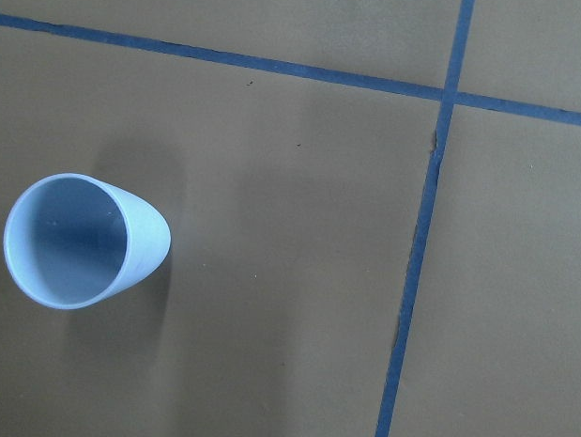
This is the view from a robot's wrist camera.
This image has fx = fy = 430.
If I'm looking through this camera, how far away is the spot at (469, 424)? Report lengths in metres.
0.334m
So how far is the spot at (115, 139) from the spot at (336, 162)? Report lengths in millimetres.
182mm
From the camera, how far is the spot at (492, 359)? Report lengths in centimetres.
33.4cm
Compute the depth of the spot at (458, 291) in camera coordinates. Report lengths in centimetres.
33.7cm
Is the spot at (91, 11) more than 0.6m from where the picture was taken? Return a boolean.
False
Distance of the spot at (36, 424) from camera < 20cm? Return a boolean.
False
